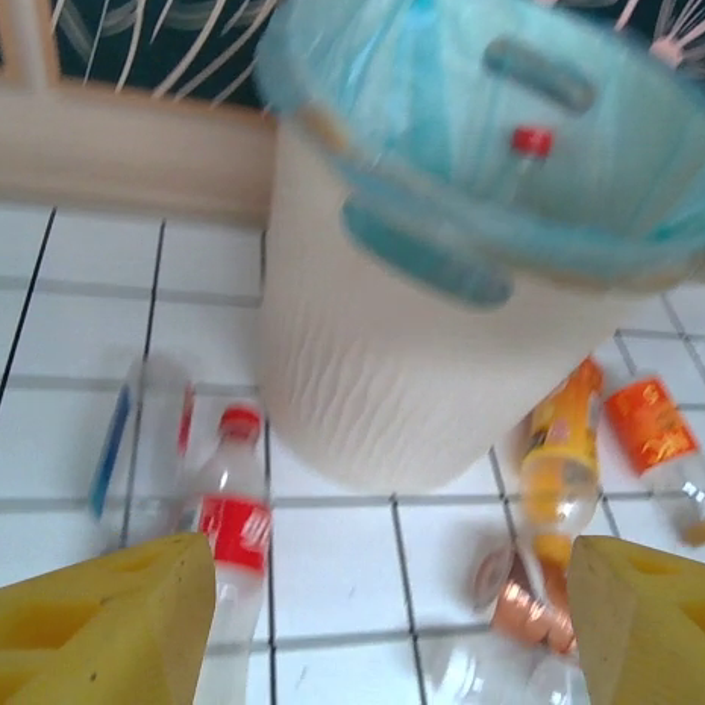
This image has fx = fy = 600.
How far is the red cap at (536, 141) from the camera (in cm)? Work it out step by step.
Real span ≈ 3.0 cm
Endpoints: (512, 139), (552, 143)
Apparent span = sqrt((552 - 512)^2 + (143 - 139)^2) = 40 px
Depth = focal length * real span / apparent span = 600 * 3.0 / 40 = 45.0 cm
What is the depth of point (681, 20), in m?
0.549
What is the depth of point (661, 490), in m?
0.544
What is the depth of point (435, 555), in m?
0.464
